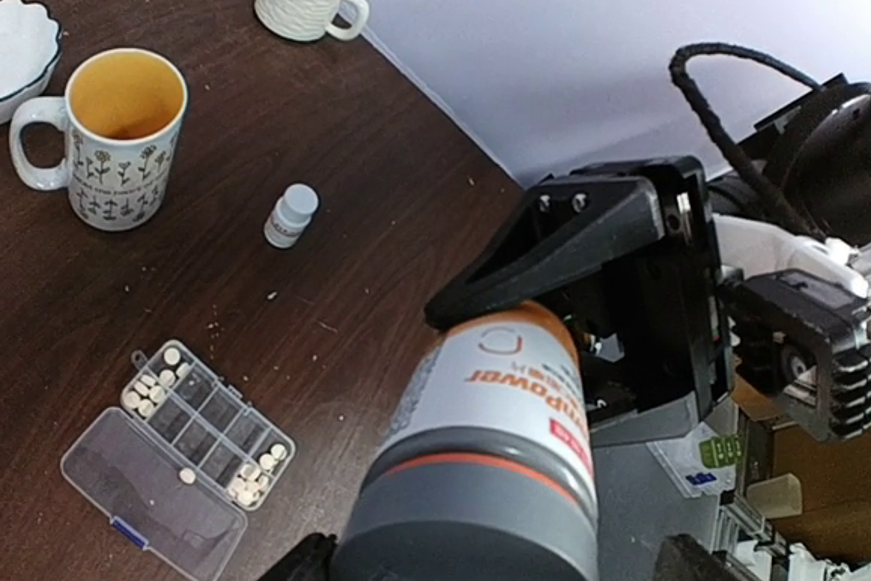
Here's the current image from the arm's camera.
[request] Sliding the camera sideways to centre the cream mug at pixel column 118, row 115, which way should it move, right or left?
[reply] left
[request] Which vertical rule-of-thirds line is the cream mug farther from: left or right?
[reply] right
